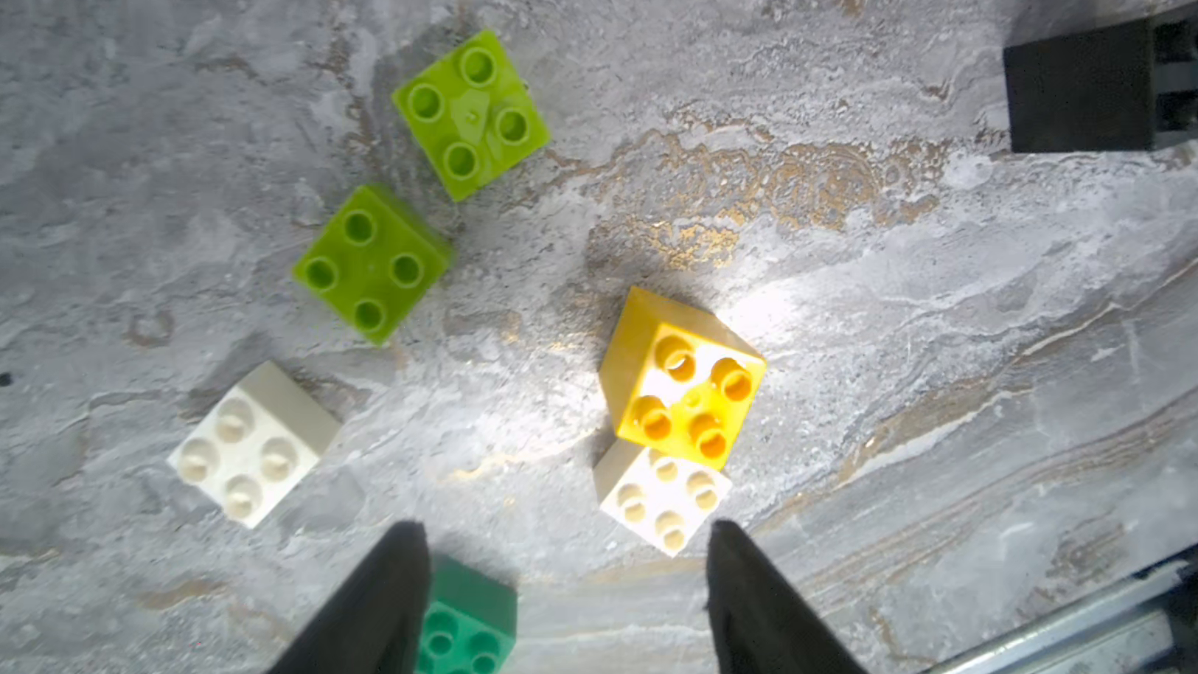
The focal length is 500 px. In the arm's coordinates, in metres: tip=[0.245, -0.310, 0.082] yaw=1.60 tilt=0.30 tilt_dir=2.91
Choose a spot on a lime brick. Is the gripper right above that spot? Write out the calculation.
Lime brick: at (467, 108)
Going straight down, the gripper lands at: (552, 393)
Gap right in the image: about -0.023 m
Gap up in the image: about 0.084 m
Image right, in the arm's axes = (cos(yaw), sin(yaw)) = (cos(1.60), sin(1.60)) = (-0.029, 1.000)
Image up, in the arm's axes = (-sin(yaw), cos(yaw)) = (-1.000, -0.029)
Move = gap right * image right + gap up * image up = -0.023 * (-0.029, 1.000) + 0.084 * (-1.000, -0.029) = (-0.083, -0.025) m
Goal = tip + move = (0.245, -0.310) + (-0.083, -0.025) = (0.162, -0.335) m
Length of the move = sqrt((-0.083)^2 + (-0.025)^2) = 0.087 m
Lined up (within 0.02 m)? 0.087 >= 0.02, so no
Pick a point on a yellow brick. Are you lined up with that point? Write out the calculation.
Yellow brick: at (678, 373)
Going straight down, the gripper lands at: (552, 393)
Gap right in the image: about 0.031 m
Gap up in the image: about 0.020 m
Image right, in the arm's axes = (cos(yaw), sin(yaw)) = (cos(1.60), sin(1.60)) = (-0.029, 1.000)
Image up, in the arm's axes = (-sin(yaw), cos(yaw)) = (-1.000, -0.029)
Move = gap right * image right + gap up * image up = 0.031 * (-0.029, 1.000) + 0.020 * (-1.000, -0.029) = (-0.021, 0.030) m
Goal = tip + move = (0.245, -0.310) + (-0.021, 0.030) = (0.224, -0.280) m
Length of the move = sqrt((-0.021)^2 + 0.030^2) = 0.037 m
Lined up (within 0.02 m)? 0.037 >= 0.02, so no
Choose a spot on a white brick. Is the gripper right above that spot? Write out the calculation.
White brick: at (265, 434)
Going straight down, the gripper lands at: (552, 393)
Gap right in the image: about -0.086 m
Gap up in the image: about -0.002 m
Image right, in the arm's axes = (cos(yaw), sin(yaw)) = (cos(1.60), sin(1.60)) = (-0.029, 1.000)
Image up, in the arm's axes = (-sin(yaw), cos(yaw)) = (-1.000, -0.029)
Move = gap right * image right + gap up * image up = -0.086 * (-0.029, 1.000) + (-0.002) * (-1.000, -0.029) = (0.004, -0.086) m
Goal = tip + move = (0.245, -0.310) + (0.004, -0.086) = (0.249, -0.396) m
Length of the move = sqrt(0.004^2 + (-0.086)^2) = 0.086 m
Lined up (within 0.02 m)? 0.086 >= 0.02, so no
